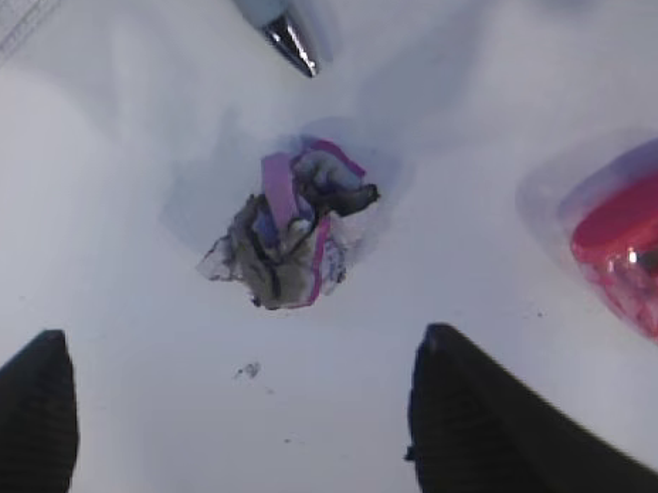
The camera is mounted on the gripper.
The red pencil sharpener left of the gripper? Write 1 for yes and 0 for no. 0
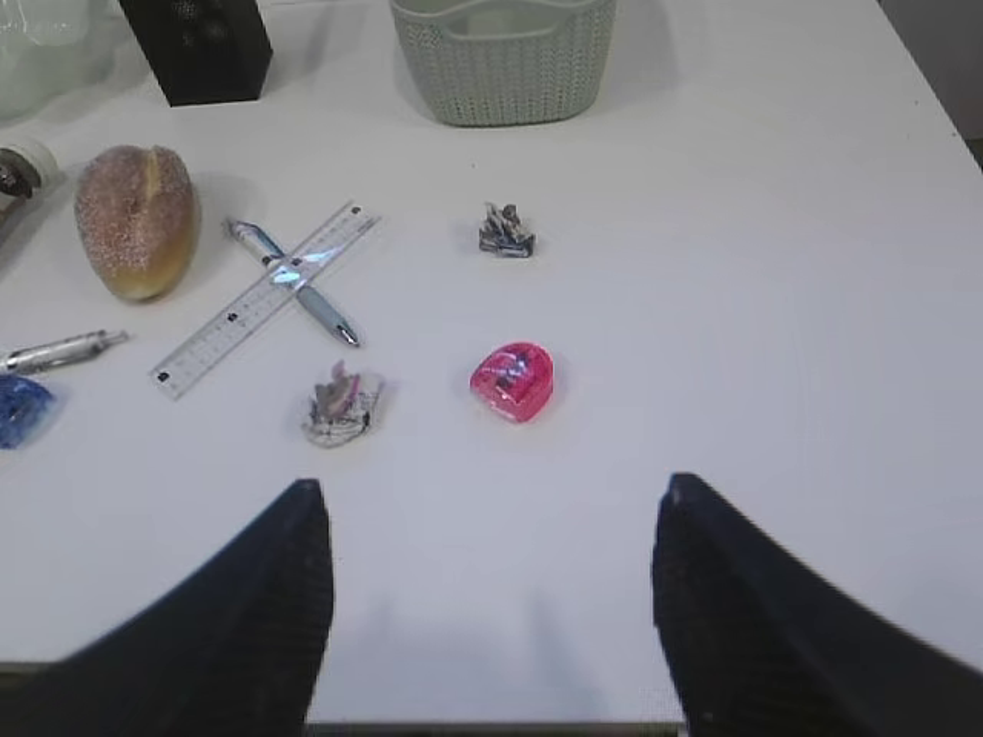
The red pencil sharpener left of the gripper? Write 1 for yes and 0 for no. 0
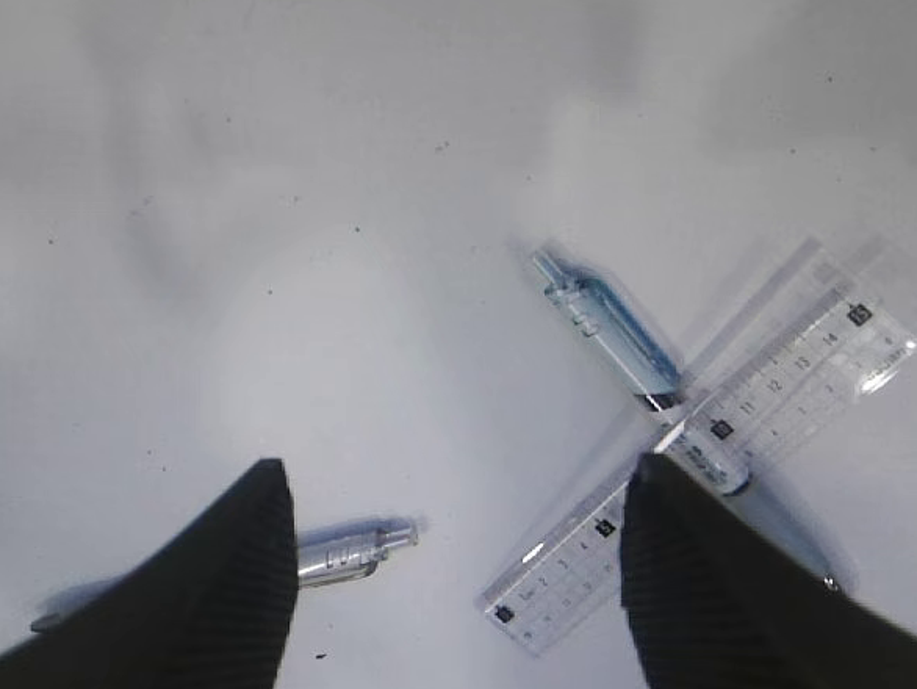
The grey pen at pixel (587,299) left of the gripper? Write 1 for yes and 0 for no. 0
